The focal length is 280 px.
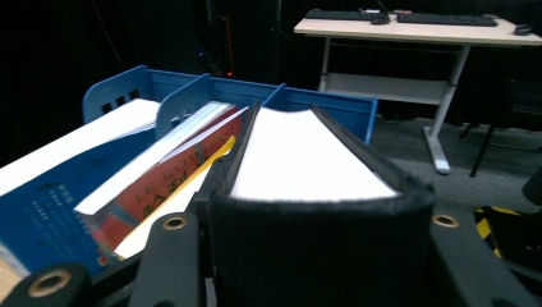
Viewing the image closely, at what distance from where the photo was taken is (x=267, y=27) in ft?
4.820

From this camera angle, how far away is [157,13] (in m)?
1.088

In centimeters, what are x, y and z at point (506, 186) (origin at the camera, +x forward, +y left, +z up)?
(150.7, -129.1, -17.9)

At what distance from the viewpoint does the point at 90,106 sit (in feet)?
0.845

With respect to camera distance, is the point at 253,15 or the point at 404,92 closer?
the point at 253,15

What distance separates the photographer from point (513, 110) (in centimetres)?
136.4

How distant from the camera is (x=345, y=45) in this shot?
5.934 feet

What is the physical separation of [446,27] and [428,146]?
2.451 feet

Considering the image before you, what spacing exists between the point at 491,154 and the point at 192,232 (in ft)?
7.196

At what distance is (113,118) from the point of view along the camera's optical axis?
26.5cm

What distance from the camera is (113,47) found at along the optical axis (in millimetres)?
1308

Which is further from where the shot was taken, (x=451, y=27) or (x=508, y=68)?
(x=508, y=68)

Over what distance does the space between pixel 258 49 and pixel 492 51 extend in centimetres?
145.0

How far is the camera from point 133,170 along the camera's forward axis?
198 millimetres

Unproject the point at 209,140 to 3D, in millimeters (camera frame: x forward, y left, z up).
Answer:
(244, 54, 12)

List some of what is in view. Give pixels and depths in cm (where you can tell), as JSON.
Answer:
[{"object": "blue file rack", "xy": [185, 96], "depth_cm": 25.3}, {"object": "black book", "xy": [307, 159]}, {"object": "light desk", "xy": [414, 30], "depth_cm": 130.5}, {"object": "red book", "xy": [173, 178], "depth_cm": 22.1}]

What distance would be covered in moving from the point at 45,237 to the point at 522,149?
2.338 metres

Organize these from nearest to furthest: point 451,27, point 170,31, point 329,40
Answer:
point 170,31
point 451,27
point 329,40
